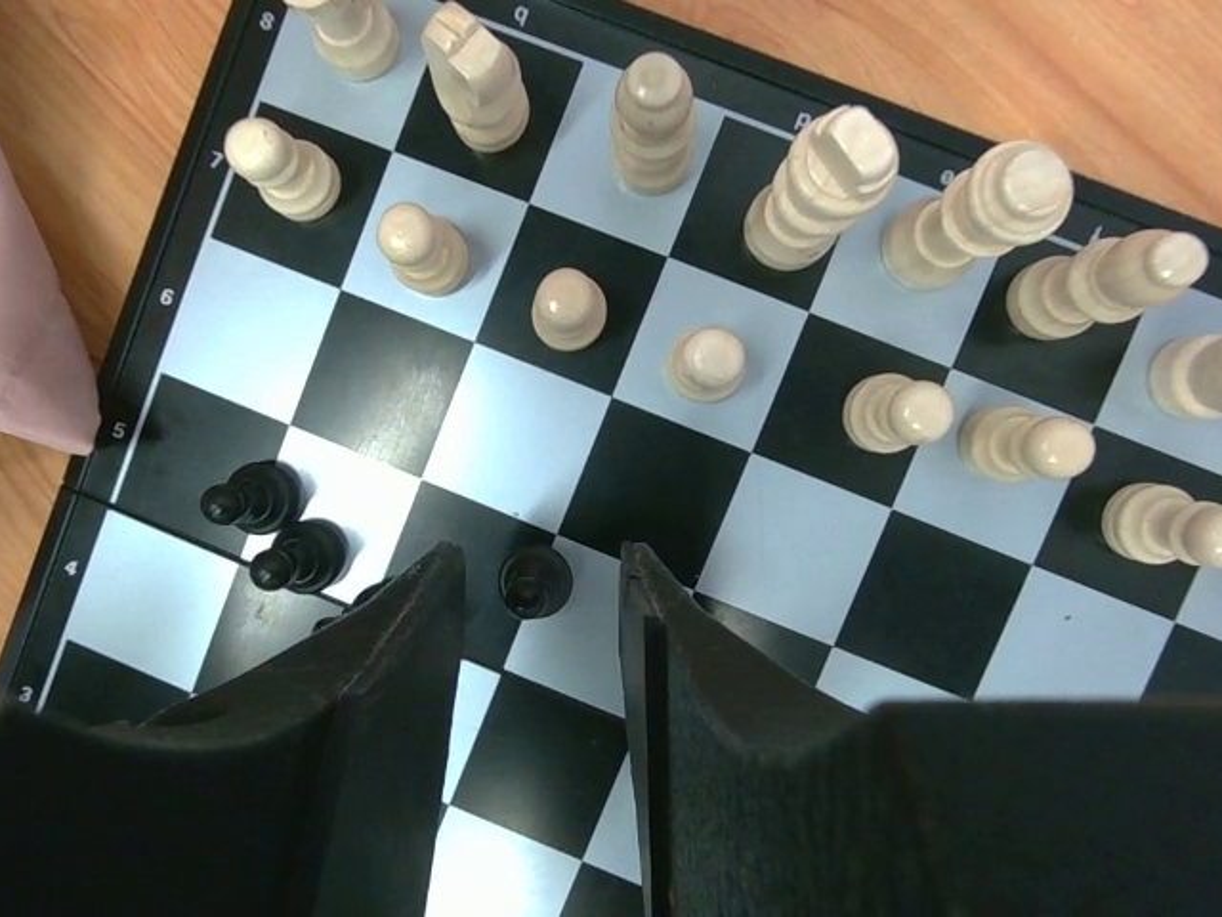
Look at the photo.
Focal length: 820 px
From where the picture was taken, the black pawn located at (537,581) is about 0.168 metres away.
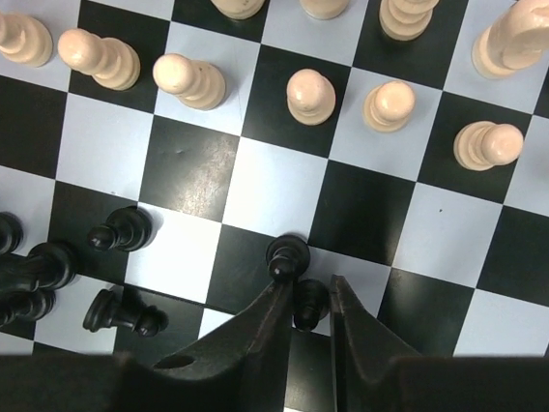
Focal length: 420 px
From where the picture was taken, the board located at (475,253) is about 0.149 metres away.
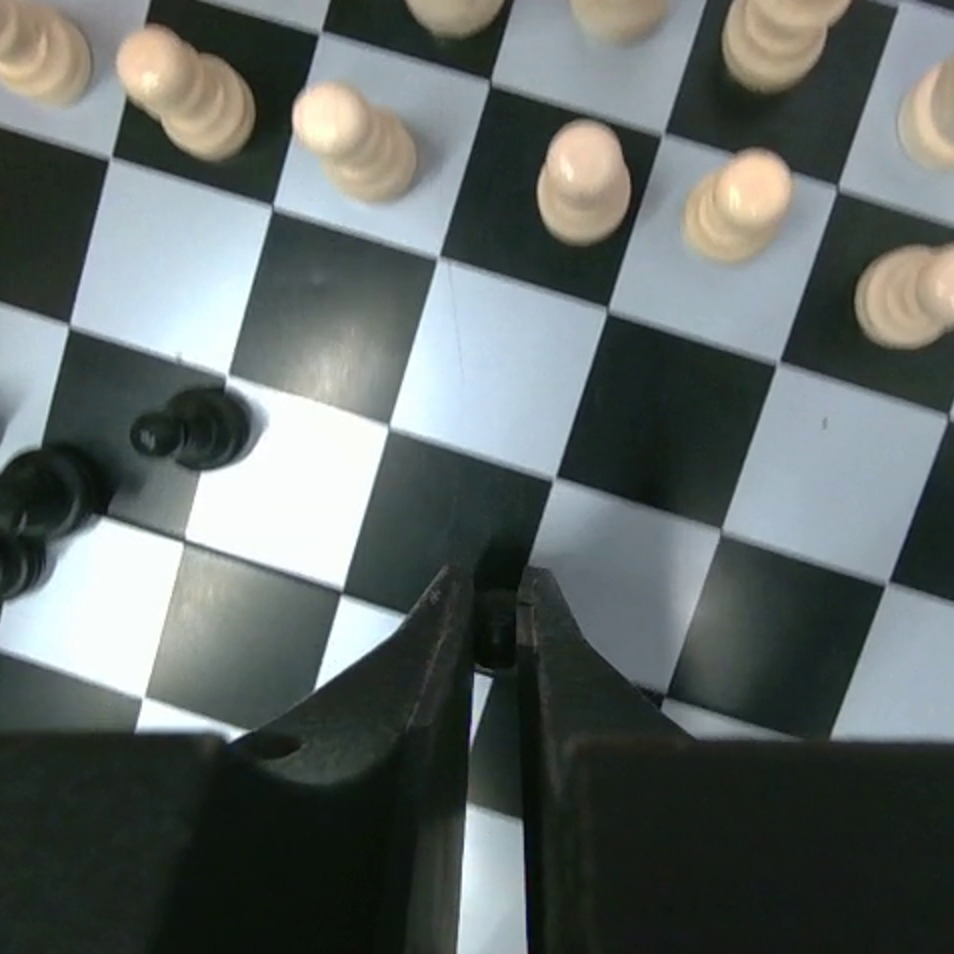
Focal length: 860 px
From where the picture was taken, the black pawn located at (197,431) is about 0.150 metres away.
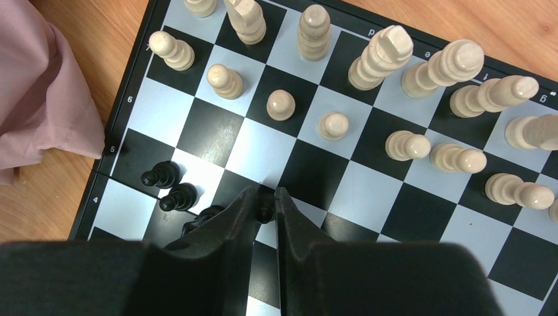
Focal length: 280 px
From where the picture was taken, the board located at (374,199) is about 0.157 metres away.
